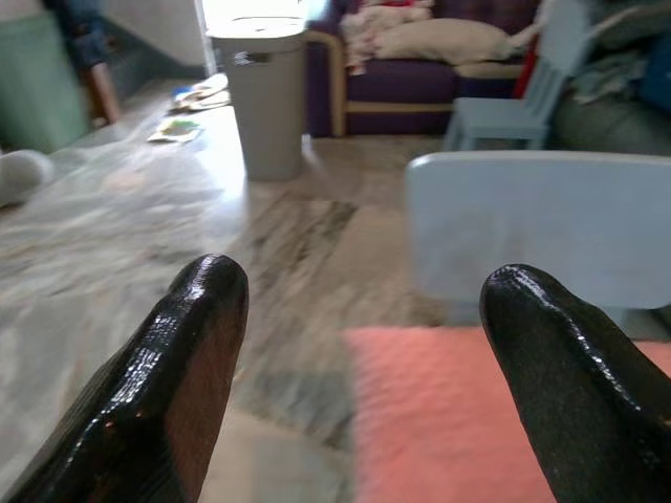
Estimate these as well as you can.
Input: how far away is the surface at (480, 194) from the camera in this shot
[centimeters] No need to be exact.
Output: roughly 48 cm
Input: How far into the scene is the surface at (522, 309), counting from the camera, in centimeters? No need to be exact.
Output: roughly 9 cm
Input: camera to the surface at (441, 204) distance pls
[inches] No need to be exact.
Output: roughly 19 in
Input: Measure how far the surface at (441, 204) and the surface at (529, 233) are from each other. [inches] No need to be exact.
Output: roughly 4 in
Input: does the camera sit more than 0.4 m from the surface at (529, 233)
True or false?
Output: true
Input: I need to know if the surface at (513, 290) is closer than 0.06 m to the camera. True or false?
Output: false
